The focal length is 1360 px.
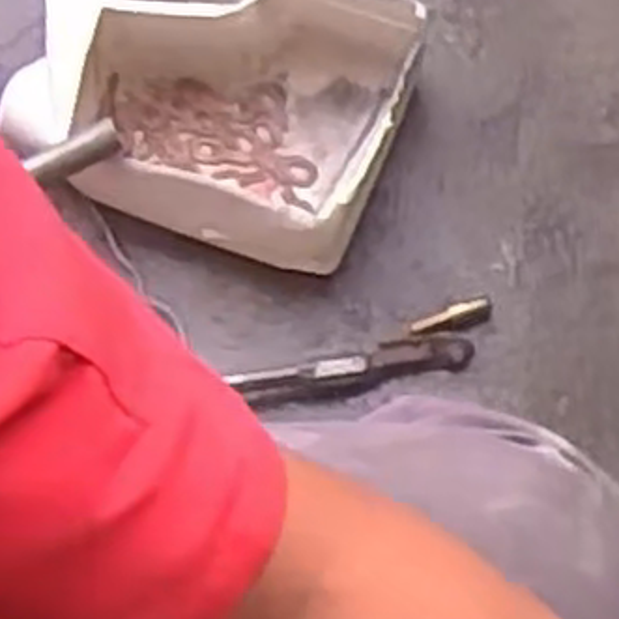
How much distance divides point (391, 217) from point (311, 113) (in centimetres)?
10.3

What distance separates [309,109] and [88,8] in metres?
0.184

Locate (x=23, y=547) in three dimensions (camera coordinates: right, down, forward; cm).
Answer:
(-6.2, 5.1, 29.9)

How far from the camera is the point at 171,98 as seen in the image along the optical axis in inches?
41.15

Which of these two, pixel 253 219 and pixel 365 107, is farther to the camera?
pixel 365 107

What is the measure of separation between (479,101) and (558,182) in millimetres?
90

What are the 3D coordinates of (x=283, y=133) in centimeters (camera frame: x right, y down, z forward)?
(-2.0, -13.4, 103.2)

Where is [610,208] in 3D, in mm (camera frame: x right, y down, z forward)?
(225, -76, 1017)

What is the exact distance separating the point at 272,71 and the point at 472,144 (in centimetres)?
16.5

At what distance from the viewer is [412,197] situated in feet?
3.389

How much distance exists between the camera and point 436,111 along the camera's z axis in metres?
1.055

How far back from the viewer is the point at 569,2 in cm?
107.1

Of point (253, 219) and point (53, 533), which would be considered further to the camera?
point (253, 219)

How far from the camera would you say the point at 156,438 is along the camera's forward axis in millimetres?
318

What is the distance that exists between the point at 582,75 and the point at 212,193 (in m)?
0.321

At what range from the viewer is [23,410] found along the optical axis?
0.288 meters

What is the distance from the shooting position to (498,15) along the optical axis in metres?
1.074

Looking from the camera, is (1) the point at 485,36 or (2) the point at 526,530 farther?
(1) the point at 485,36

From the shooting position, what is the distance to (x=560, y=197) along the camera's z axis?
102.5 centimetres

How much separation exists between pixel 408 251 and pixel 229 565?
2.304 ft

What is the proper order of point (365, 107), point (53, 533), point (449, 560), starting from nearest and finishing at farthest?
point (53, 533) → point (449, 560) → point (365, 107)

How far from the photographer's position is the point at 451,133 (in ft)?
3.442

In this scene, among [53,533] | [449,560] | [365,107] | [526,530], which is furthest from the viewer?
[365,107]
